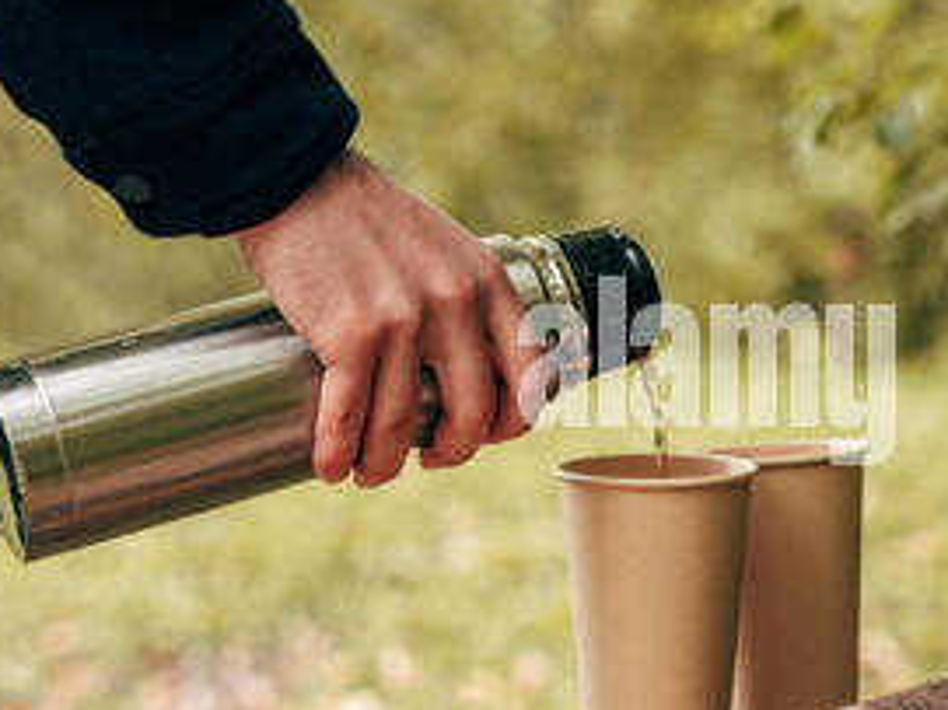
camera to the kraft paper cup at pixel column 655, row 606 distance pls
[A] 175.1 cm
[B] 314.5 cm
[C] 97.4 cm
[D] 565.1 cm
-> C
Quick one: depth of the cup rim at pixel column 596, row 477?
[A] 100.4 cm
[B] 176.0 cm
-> A
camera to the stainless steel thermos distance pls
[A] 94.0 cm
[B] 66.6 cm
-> A
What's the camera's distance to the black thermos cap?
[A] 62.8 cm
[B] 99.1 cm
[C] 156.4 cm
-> B
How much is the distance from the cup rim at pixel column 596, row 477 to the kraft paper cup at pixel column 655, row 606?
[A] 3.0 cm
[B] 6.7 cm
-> B
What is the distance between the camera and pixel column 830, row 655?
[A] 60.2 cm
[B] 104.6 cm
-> B
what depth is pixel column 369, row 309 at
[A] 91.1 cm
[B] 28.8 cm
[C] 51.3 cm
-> A
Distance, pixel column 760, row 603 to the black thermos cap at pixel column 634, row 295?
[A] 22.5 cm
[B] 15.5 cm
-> B
